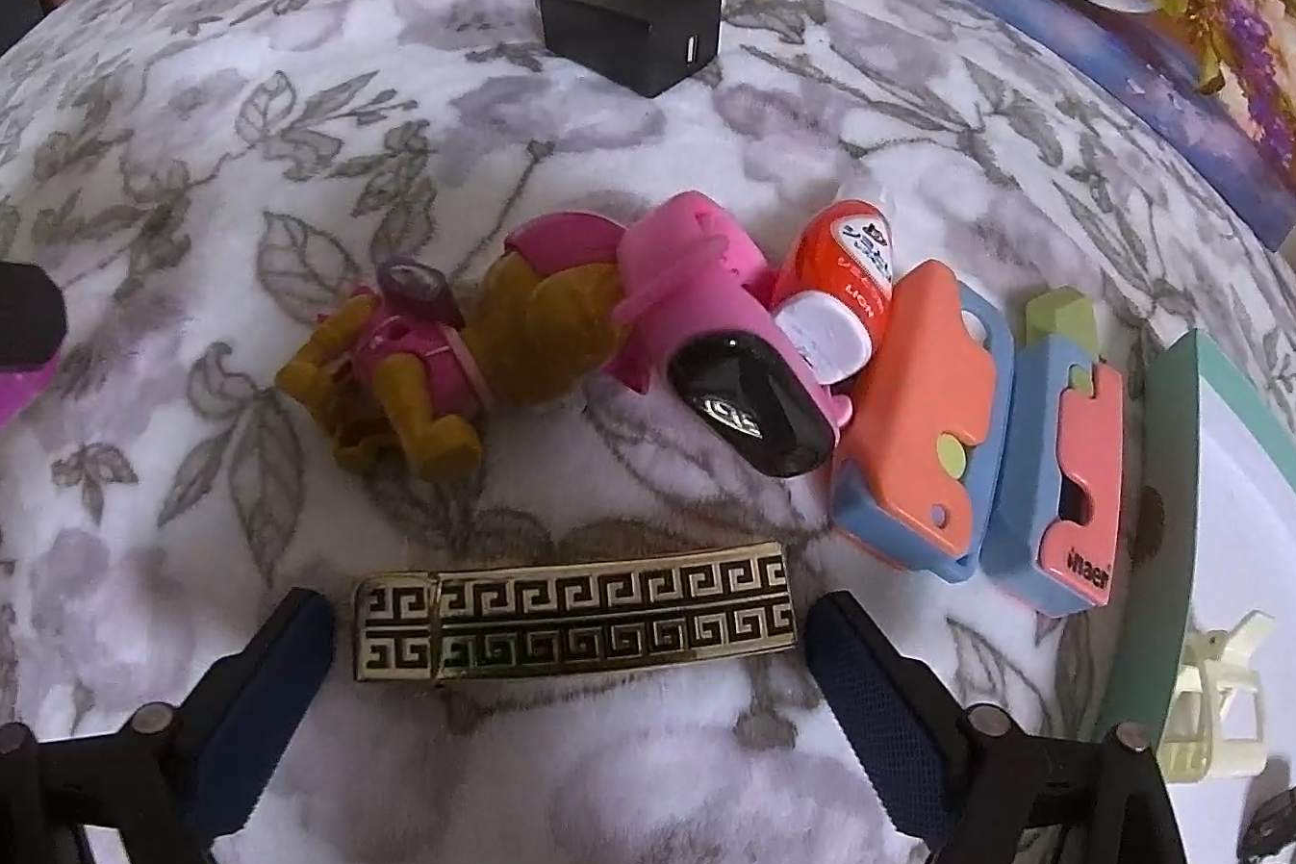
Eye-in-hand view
Which side of the frame should the arm head for if it wants to touch the orange-and-blue case @ (924, 420): right or left?

right

Were the orange-and-blue case @ (924, 420) exchanged with an item placed at the very middle of the picture, in which direction, right or left, would the orange-and-blue case @ (924, 420) be carried?

left

Sliding a ruler held flat across the picture from its bottom edge upward, which of the gold patterned bar @ (571, 626) or the pink toy @ (706, 304) does the ruler reach first?

the gold patterned bar

